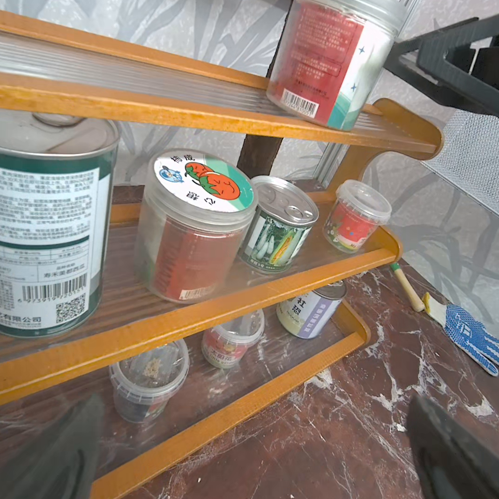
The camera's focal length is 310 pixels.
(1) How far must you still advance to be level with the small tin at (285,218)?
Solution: Roughly 0.200 meters.
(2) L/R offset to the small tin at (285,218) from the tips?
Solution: Close to 0.032 meters to the right.
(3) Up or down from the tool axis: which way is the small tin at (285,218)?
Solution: Go down.
